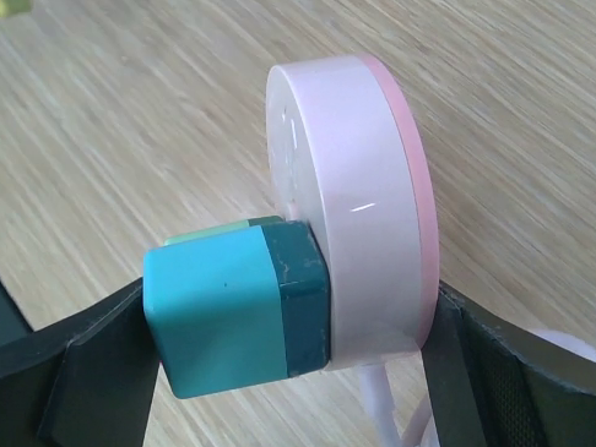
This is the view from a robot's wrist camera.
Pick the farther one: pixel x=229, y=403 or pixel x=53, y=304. pixel x=53, y=304
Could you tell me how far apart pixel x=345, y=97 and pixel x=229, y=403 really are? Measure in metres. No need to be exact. approximately 0.25 m
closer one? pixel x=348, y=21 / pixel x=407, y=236 pixel x=407, y=236
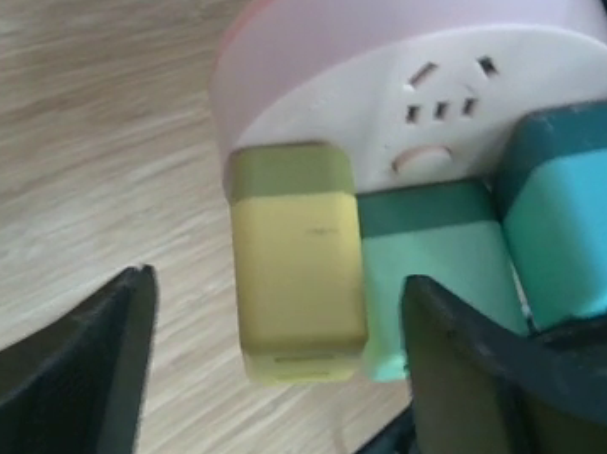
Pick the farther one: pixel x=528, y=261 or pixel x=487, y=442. pixel x=528, y=261
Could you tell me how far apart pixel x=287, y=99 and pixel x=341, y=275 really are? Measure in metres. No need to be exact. approximately 0.04 m
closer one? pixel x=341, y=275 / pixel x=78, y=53 pixel x=341, y=275
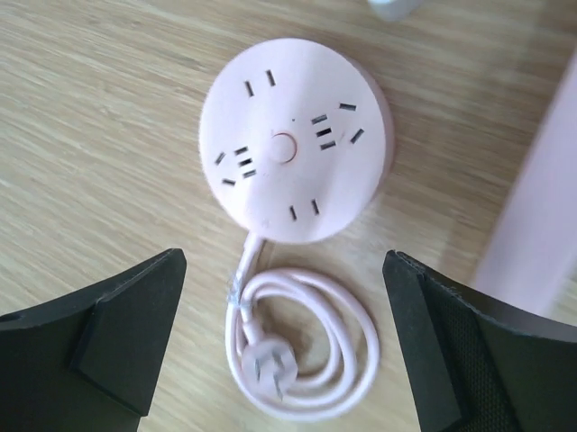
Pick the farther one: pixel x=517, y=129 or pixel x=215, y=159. pixel x=215, y=159
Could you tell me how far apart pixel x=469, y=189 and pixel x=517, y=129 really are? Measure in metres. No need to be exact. approximately 0.03 m
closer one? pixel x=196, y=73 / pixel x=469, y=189 pixel x=469, y=189
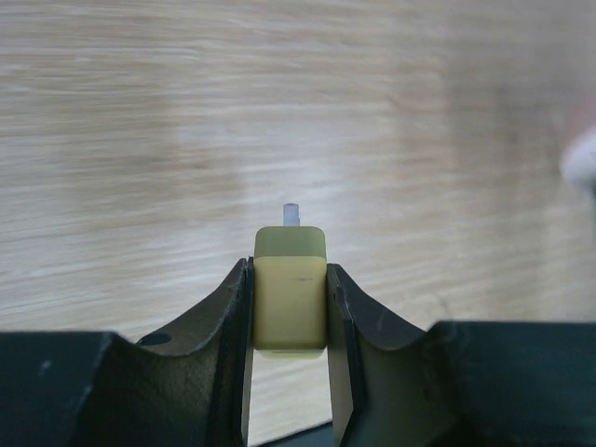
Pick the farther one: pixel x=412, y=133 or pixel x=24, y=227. pixel x=412, y=133
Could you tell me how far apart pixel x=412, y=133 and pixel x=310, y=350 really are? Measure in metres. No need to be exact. approximately 0.23 m
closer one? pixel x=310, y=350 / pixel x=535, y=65 pixel x=310, y=350
